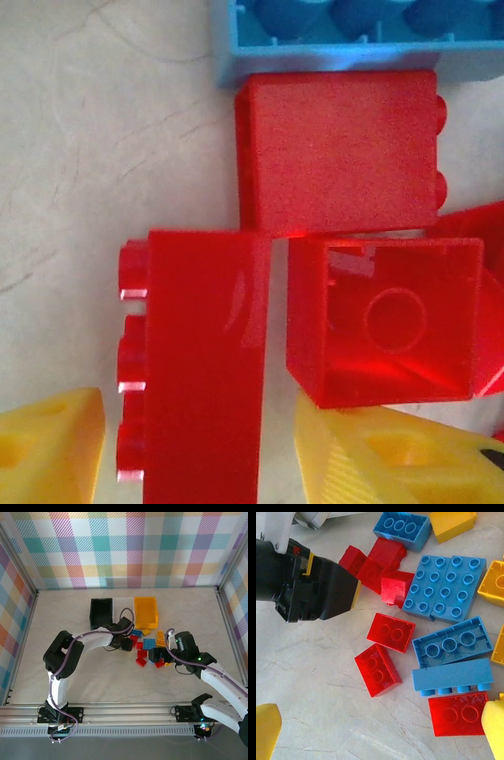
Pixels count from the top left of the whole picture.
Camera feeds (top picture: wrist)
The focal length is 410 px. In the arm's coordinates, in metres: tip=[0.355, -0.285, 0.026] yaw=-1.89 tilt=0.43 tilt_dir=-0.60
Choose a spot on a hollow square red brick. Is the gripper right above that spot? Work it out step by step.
Hollow square red brick: pixel (380, 320)
Going straight down, the gripper lands at: (199, 409)
Offset right in the image ≈ 0.032 m
Offset up in the image ≈ 0.023 m
Image right, in the arm's axes = (cos(yaw), sin(yaw)) = (cos(-1.89), sin(-1.89)) = (-0.314, -0.949)
Image up, in the arm's axes = (-sin(yaw), cos(yaw)) = (0.949, -0.314)
Move = offset right × image right + offset up × image up = 0.032 × (-0.314, -0.949) + 0.023 × (0.949, -0.314) = (0.012, -0.038) m
Goal = tip + move = (0.355, -0.285) + (0.012, -0.038) = (0.367, -0.323) m
Length of the move = √(0.012² + (-0.038)²) = 0.040 m
Lined up (within 0.02 m)? 0.040 ≥ 0.02, so no
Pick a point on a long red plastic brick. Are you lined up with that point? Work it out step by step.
Long red plastic brick: pixel (196, 368)
Going straight down, the gripper lands at: (199, 409)
Offset right in the image ≈ -0.004 m
Offset up in the image ≈ 0.019 m
Image right, in the arm's axes = (cos(yaw), sin(yaw)) = (cos(-1.89), sin(-1.89)) = (-0.314, -0.949)
Image up, in the arm's axes = (-sin(yaw), cos(yaw)) = (0.949, -0.314)
Move = offset right × image right + offset up × image up = -0.004 × (-0.314, -0.949) + 0.019 × (0.949, -0.314) = (0.019, -0.002) m
Goal = tip + move = (0.355, -0.285) + (0.019, -0.002) = (0.374, -0.287) m
Length of the move = √(0.019² + (-0.002)²) = 0.019 m
Lined up (within 0.02 m)? 0.019 < 0.02, so yes
